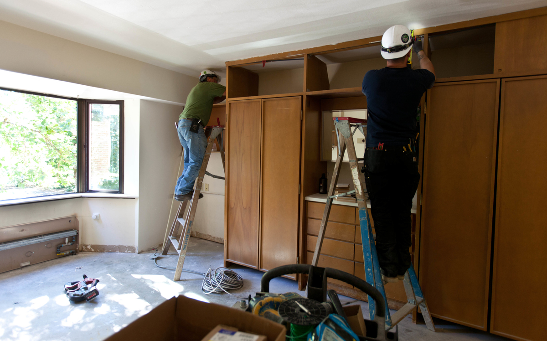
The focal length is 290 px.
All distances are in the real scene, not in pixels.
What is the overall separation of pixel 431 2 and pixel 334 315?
2.22 meters

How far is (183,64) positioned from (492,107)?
3.41 m

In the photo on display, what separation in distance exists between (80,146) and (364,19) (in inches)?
151

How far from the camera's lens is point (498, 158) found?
2.16 metres

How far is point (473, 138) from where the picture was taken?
7.36 ft

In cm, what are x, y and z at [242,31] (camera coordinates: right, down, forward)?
(-28, -128, 267)

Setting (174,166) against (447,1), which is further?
(174,166)

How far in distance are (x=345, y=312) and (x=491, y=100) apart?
2.12 meters

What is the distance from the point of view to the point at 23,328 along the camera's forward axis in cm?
225

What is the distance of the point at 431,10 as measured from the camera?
2.16 meters

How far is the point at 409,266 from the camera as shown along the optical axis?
6.59ft

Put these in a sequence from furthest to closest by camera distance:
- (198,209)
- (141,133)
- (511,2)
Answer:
(198,209), (141,133), (511,2)

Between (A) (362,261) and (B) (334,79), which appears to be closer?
(A) (362,261)

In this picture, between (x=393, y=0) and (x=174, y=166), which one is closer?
(x=393, y=0)

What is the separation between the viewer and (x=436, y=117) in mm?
2340

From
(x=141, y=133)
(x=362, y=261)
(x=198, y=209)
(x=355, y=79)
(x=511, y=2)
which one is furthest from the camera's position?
(x=198, y=209)

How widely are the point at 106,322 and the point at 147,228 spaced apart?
1.78 metres

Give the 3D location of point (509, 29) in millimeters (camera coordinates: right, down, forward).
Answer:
(1719, -1028, 2109)

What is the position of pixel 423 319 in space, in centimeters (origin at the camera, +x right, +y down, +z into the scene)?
(128, 127, 247)

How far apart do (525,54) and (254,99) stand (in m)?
2.34

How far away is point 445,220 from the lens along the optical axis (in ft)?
7.65

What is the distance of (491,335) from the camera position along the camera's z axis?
229cm

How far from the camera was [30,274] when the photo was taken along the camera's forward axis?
10.5 feet
